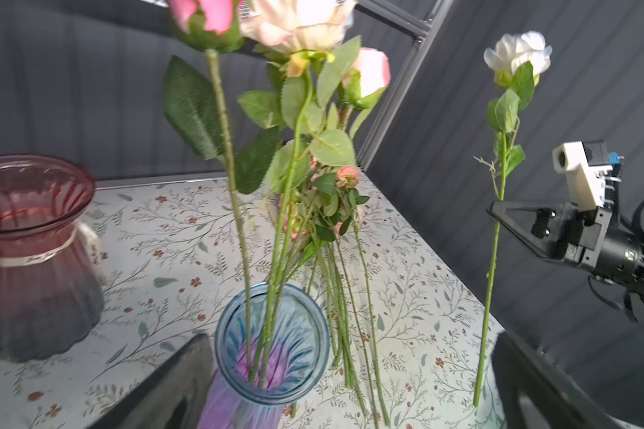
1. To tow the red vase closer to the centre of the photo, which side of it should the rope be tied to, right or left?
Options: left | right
right
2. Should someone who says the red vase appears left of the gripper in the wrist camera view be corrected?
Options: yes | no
no
